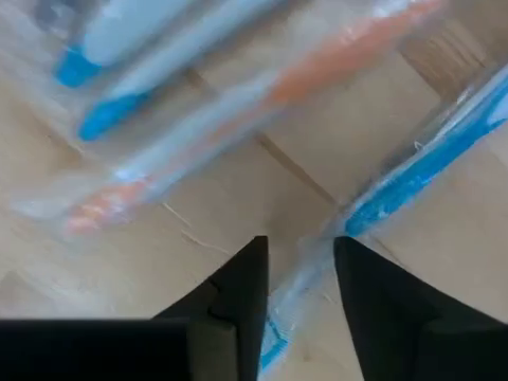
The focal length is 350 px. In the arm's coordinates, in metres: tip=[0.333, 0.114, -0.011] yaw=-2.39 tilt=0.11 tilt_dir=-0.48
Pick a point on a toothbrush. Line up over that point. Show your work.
Toothbrush: at (128, 21)
Going straight down, the gripper lands at: (304, 245)
Gap right in the image ≈ -0.046 m
Gap up in the image ≈ 0.065 m
Image right, in the arm's axes = (cos(yaw), sin(yaw)) = (cos(-2.39), sin(-2.39)) = (-0.731, -0.683)
Image up, in the arm's axes = (-sin(yaw), cos(yaw)) = (0.683, -0.731)
Move = gap right × image right + gap up × image up = -0.046 × (-0.731, -0.683) + 0.065 × (0.683, -0.731) = (0.078, -0.016) m
Target = tip + move = (0.333, 0.114) + (0.078, -0.016) = (0.411, 0.098) m
Length of the move = √(0.078² + (-0.016)²) = 0.080 m
Lined up already (within 0.02 m)? 0.080 ≥ 0.02, so no
